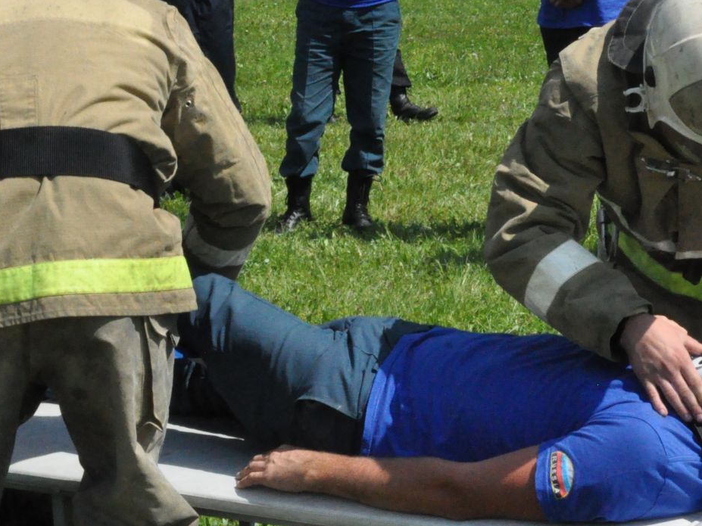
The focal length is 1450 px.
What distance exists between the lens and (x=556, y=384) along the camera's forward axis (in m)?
3.43

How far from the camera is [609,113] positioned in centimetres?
342

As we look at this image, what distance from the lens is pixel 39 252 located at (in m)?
2.85

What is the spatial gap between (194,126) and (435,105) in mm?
9051

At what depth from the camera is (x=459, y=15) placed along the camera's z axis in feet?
62.5

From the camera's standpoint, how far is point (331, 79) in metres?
7.99

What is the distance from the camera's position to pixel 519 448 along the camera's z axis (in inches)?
135

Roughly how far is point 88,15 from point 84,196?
1.32 ft

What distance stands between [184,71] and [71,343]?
2.19 ft

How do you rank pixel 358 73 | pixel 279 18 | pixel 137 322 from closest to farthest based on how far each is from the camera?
pixel 137 322
pixel 358 73
pixel 279 18

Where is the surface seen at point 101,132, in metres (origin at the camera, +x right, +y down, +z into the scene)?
(-0.51, -0.27, 2.94)

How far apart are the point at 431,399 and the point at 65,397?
0.97 m

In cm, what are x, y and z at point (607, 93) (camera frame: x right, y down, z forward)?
(60, -40, 341)

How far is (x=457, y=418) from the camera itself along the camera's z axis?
3.51 metres

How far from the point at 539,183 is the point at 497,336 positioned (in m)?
0.46

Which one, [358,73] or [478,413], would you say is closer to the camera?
[478,413]

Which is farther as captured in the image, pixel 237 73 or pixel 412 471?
pixel 237 73

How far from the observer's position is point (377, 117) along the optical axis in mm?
7913

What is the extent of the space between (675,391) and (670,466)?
7.4 inches

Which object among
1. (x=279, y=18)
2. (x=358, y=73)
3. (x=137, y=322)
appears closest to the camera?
(x=137, y=322)

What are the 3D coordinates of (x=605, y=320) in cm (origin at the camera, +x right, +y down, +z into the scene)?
(58, 13, 331)

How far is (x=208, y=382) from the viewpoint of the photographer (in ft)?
12.9
